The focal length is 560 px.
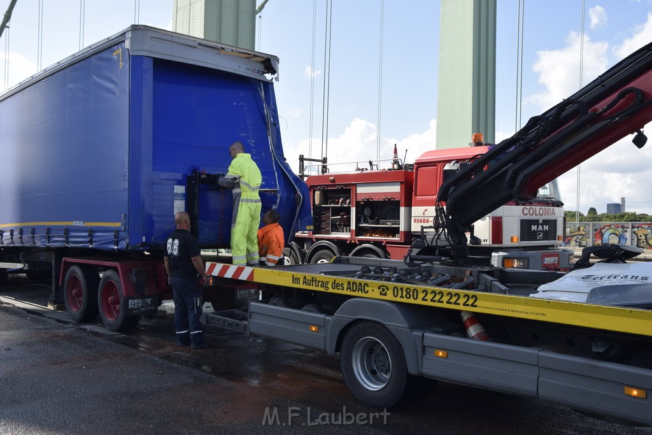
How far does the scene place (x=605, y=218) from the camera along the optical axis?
109 feet

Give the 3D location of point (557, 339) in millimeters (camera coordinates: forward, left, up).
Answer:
(4137, -1706, -901)

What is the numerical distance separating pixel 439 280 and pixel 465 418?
115 cm

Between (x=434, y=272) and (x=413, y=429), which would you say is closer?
(x=413, y=429)

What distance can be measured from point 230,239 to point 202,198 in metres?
0.74

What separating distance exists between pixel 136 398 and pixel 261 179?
3589mm

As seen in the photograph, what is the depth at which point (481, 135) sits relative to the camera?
414 inches

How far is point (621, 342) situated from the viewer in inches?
146

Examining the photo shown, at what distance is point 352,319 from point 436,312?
73cm

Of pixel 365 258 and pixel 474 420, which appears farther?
pixel 365 258

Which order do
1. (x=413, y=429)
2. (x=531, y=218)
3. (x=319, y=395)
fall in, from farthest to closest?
1. (x=531, y=218)
2. (x=319, y=395)
3. (x=413, y=429)

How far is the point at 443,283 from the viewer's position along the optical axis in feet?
16.7

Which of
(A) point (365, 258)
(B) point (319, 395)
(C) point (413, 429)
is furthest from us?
(A) point (365, 258)

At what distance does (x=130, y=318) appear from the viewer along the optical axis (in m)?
7.63

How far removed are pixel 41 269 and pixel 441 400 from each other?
26.4 ft

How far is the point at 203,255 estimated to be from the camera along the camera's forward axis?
840cm

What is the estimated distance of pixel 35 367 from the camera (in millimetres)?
6008

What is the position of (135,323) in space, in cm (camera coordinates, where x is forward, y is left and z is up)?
(776, 264, -146)

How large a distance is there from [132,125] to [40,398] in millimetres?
3463

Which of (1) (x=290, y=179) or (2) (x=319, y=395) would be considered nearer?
(2) (x=319, y=395)

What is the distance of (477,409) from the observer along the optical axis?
487 centimetres

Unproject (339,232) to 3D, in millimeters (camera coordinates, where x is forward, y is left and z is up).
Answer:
(12602, -307, -329)

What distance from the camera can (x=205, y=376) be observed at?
5738 mm
